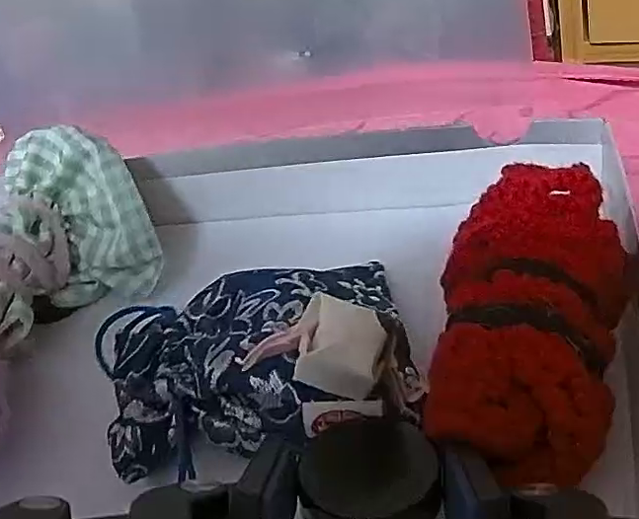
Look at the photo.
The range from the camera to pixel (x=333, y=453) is 5.2 inches.
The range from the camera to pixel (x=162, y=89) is 14.8 inches.
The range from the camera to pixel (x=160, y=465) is 7.8 inches.
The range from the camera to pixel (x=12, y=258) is 9.3 inches.
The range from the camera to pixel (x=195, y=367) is 7.7 inches.
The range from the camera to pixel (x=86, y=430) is 8.7 inches.
